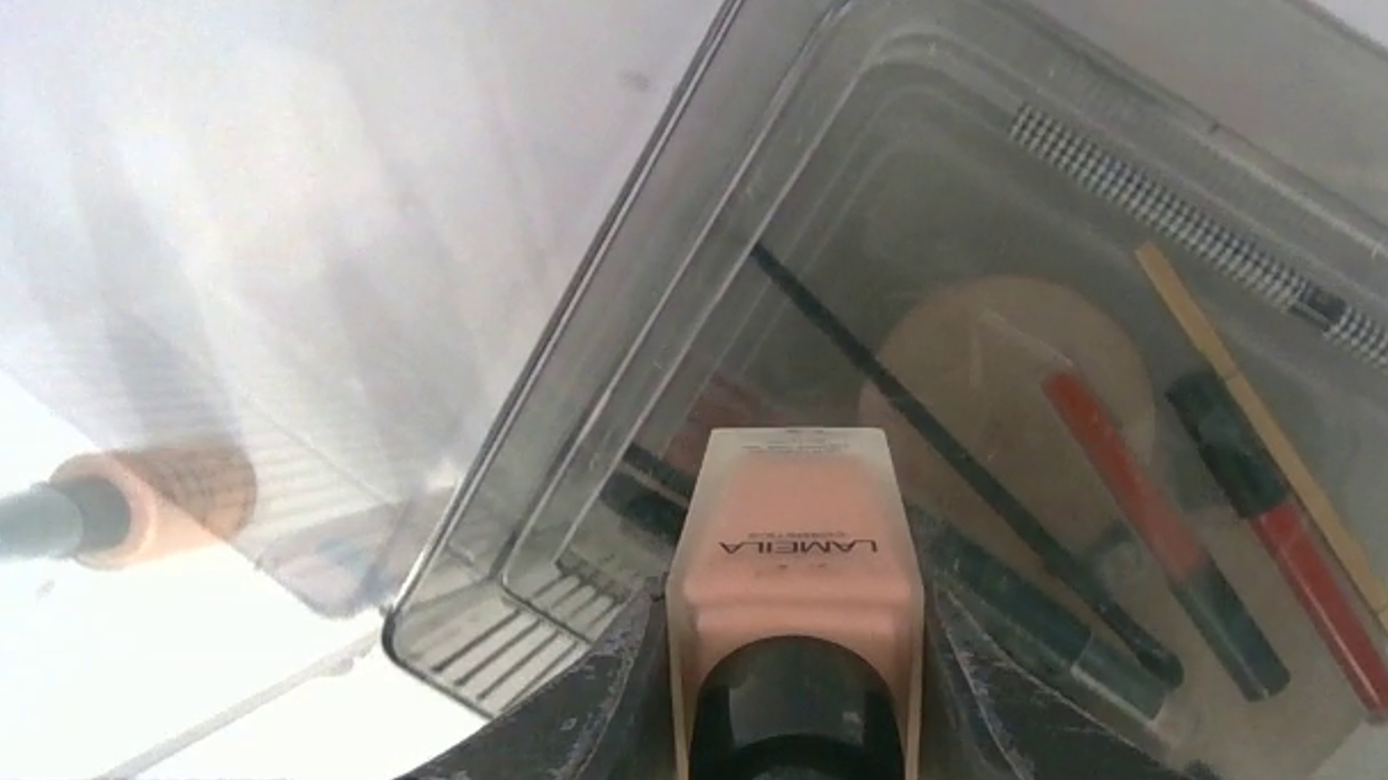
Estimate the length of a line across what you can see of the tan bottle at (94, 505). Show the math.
Actual size ≈ 3.4 cm
Opposite edges: (90, 453), (100, 567)
Size in pixels = sqrt((100 - 90)^2 + (567 - 453)^2) = 114 px
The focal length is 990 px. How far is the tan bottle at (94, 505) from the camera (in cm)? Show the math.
Distance from the camera = focal length * actual size / size in pixels = 990 * 3.4 / 114 = 29.5 cm
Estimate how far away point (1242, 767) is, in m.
0.277
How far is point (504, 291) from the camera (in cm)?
33.1
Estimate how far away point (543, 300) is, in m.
0.331
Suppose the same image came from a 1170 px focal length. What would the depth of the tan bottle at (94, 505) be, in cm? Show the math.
Distance from the camera = focal length * actual size / size in pixels = 1170 * 3.4 / 114 = 34.9 cm
